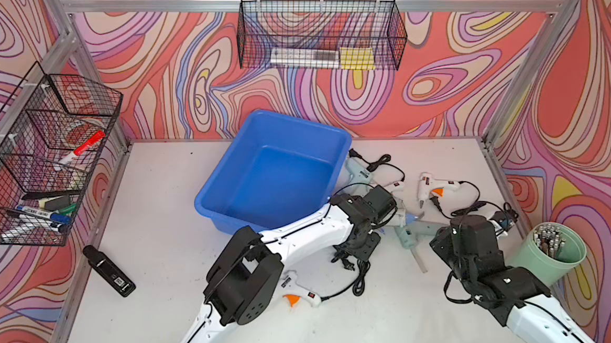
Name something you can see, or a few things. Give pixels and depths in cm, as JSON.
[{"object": "white glue gun", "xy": [455, 196], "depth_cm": 109.0}, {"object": "black stapler", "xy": [124, 287], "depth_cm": 89.1}]
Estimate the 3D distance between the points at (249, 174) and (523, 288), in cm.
75.3
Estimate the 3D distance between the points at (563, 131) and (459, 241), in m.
0.536
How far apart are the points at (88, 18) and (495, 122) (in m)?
1.199
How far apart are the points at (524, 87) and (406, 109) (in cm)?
32.4
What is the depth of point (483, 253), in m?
0.610
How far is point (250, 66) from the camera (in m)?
1.076
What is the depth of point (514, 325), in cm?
54.2
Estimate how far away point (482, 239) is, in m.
0.607
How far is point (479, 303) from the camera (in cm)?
58.6
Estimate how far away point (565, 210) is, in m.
0.939
